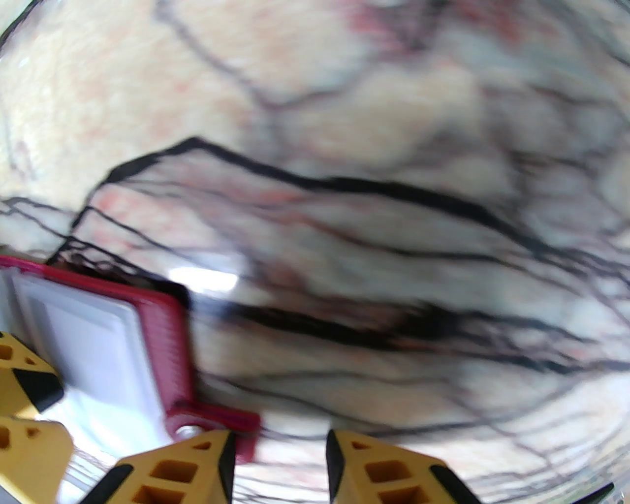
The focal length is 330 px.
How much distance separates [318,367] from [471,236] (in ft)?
0.17

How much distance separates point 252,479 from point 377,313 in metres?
0.10

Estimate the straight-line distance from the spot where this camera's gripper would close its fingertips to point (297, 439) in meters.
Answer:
0.01

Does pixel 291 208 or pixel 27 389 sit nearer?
pixel 291 208

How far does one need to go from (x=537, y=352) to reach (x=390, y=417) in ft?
0.16

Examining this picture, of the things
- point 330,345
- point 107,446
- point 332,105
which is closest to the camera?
point 332,105

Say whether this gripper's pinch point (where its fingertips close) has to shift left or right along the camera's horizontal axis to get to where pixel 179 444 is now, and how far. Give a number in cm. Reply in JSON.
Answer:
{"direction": "left", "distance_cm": 2.9}

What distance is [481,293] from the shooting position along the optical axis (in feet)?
0.23

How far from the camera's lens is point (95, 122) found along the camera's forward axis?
7.2 cm

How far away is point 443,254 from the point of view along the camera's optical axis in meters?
0.07

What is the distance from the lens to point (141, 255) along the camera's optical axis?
0.08 metres

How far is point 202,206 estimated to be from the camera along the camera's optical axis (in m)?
0.07

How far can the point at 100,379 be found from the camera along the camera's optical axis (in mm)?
95

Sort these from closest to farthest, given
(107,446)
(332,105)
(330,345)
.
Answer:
(332,105)
(330,345)
(107,446)

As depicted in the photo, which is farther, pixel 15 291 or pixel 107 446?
pixel 107 446

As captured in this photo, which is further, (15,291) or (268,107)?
(15,291)

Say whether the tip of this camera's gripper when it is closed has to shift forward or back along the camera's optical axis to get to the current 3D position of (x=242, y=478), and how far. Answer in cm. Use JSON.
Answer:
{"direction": "forward", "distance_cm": 2.6}

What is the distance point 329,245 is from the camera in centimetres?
7.2

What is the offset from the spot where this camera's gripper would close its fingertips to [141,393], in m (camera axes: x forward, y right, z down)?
(0.002, -0.049, -0.004)

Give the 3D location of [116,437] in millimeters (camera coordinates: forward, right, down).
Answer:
(109, -71, 77)

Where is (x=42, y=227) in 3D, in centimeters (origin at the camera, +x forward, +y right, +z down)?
(8.9, -8.2, -0.9)

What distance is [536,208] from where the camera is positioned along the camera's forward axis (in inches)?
2.32

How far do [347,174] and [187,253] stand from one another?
0.04 meters

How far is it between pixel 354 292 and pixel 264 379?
3.8 centimetres

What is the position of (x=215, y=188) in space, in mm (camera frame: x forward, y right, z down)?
(73, -16, -15)

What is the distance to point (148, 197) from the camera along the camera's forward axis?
0.08 meters

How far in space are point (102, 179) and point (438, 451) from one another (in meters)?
0.14
